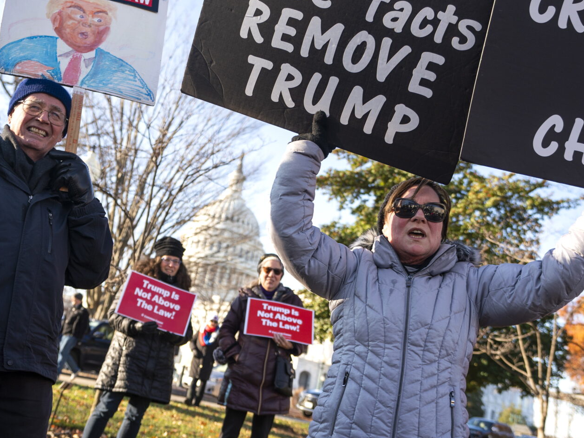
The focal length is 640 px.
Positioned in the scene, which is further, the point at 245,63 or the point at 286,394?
the point at 286,394

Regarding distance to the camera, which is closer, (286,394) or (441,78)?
(441,78)

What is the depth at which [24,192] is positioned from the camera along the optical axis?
2719 millimetres

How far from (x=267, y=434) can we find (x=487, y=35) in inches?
146

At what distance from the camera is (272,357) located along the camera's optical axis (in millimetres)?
5519

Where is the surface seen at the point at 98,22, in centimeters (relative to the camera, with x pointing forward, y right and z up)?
(309, -94, 95)

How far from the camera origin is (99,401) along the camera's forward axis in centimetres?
518

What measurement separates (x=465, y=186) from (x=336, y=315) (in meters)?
16.8

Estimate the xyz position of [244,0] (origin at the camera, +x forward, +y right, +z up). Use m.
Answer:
(2.62, -0.20, 0.90)

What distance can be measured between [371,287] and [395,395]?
40 cm

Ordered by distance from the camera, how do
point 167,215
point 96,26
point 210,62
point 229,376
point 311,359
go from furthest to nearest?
point 311,359 > point 167,215 > point 229,376 > point 96,26 > point 210,62

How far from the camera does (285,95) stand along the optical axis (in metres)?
2.55

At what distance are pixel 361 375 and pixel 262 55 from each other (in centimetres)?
131

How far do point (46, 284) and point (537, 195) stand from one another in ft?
53.5

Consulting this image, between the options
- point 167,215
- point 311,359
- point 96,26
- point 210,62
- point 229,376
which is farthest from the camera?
point 311,359

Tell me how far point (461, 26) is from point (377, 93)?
472mm

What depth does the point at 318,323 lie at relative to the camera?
19506 mm

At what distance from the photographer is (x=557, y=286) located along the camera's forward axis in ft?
7.26

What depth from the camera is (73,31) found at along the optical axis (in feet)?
10.1

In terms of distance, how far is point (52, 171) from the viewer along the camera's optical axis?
2.84 meters

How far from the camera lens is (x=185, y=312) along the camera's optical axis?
577 cm

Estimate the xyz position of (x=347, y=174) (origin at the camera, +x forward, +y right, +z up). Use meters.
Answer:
(20.04, 1.73, 1.40)

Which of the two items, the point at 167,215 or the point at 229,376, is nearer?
the point at 229,376
